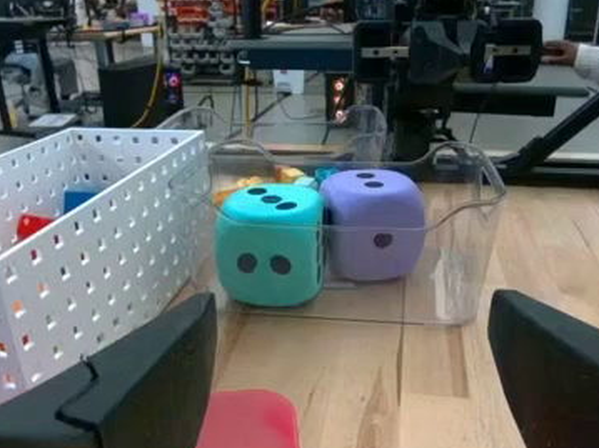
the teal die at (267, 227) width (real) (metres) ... 0.083
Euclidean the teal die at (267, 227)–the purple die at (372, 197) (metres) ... 0.097
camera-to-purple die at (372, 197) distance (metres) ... 0.453
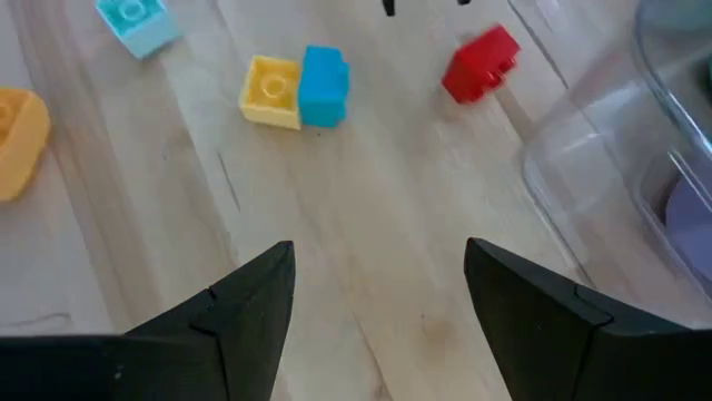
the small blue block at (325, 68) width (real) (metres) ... 0.025
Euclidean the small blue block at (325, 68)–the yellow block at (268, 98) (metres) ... 0.035
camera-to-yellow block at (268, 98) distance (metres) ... 0.198
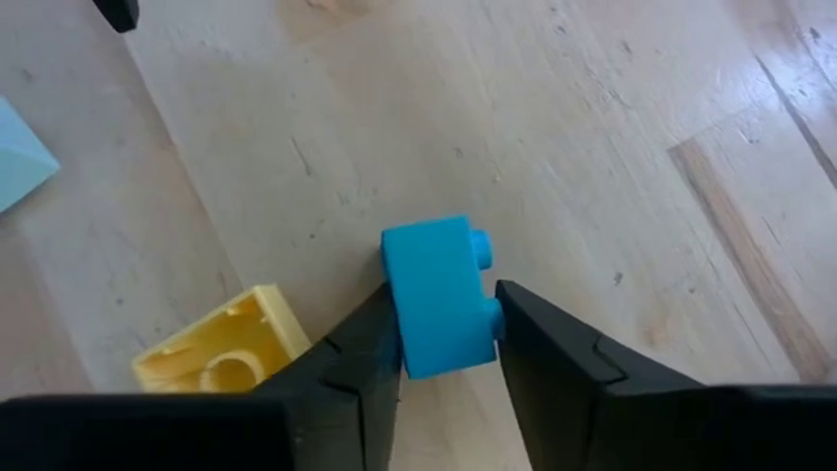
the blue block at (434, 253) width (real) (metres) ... 0.018
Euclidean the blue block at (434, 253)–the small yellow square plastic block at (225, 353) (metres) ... 0.052
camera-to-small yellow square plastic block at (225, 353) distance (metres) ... 0.096
